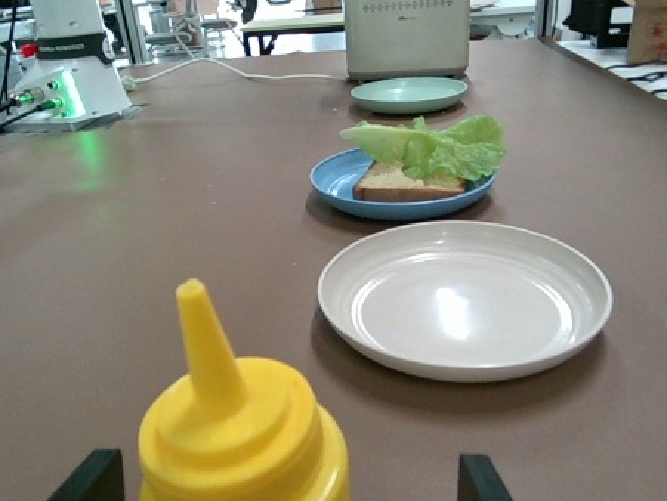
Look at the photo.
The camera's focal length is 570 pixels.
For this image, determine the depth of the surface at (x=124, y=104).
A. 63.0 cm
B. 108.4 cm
B
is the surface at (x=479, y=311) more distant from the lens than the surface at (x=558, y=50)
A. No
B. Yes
A
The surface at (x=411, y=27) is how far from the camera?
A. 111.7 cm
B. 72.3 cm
A
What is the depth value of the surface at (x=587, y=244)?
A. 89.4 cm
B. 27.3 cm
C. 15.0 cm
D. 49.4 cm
D
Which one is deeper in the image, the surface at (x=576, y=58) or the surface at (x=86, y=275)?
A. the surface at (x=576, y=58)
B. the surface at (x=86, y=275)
A
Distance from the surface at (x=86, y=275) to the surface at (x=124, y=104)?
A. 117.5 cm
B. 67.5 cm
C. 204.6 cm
B
